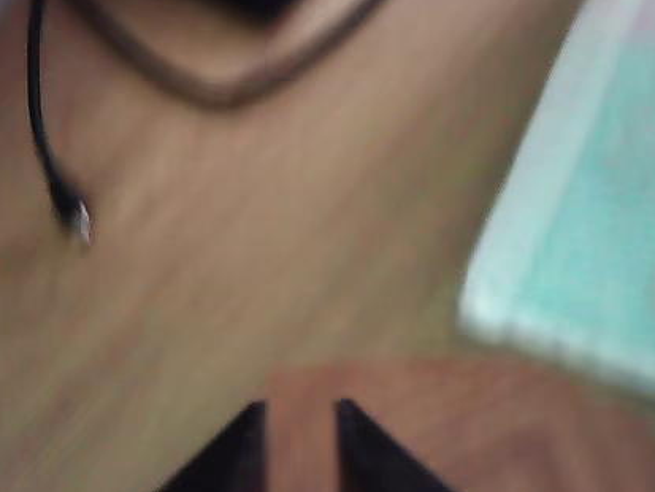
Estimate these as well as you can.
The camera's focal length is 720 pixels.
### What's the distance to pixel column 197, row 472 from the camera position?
roughly 4.0 in

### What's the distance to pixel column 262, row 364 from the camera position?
roughly 8.0 in

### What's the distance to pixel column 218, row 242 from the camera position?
roughly 9.2 in

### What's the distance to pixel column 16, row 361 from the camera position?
roughly 9.5 in

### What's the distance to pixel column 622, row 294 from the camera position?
roughly 6.8 in

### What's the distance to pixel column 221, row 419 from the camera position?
roughly 7.9 in

